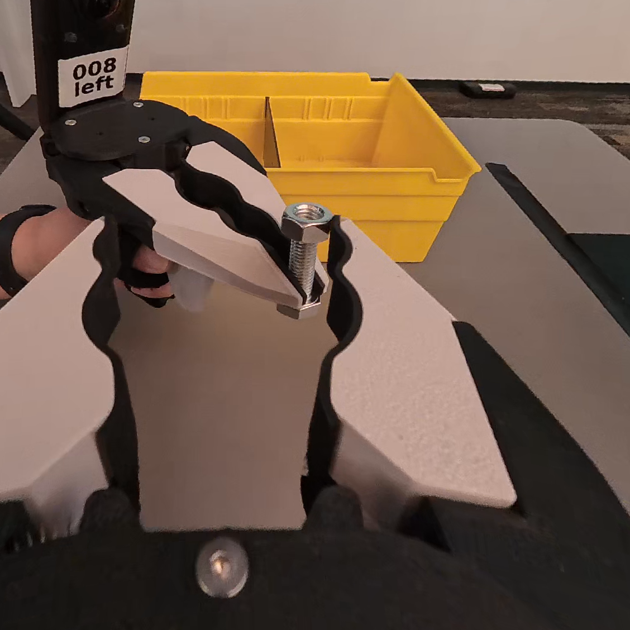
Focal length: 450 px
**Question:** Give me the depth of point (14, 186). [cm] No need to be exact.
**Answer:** Somewhere near 43 centimetres.

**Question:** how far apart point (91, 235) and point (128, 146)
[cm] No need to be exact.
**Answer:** Approximately 11 centimetres.

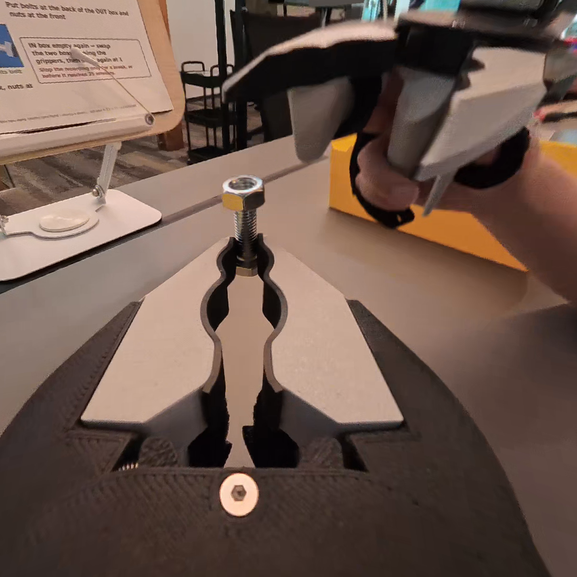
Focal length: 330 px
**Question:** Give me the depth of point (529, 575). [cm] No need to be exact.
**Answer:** Somewhere near 5 centimetres.

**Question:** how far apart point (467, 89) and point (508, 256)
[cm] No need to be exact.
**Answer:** Approximately 36 centimetres.

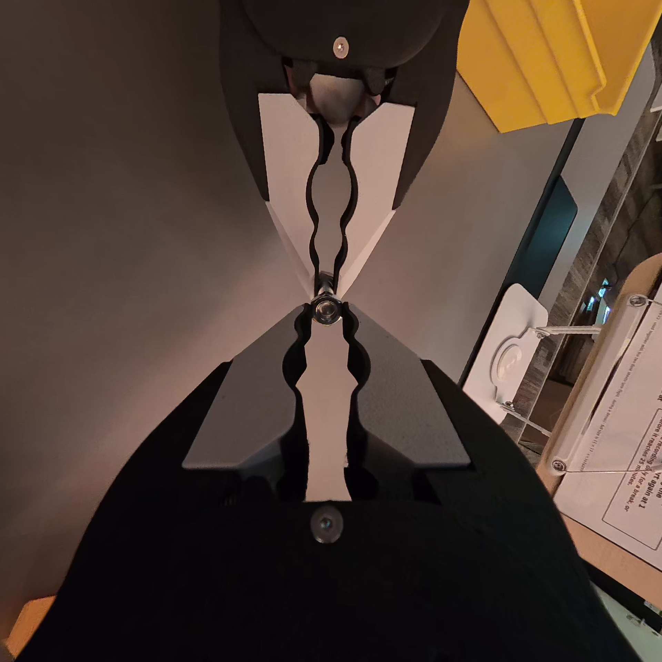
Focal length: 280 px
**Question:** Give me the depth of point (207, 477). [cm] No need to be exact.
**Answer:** Somewhere near 6 centimetres.

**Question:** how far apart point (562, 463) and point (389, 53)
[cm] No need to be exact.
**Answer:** Approximately 38 centimetres.

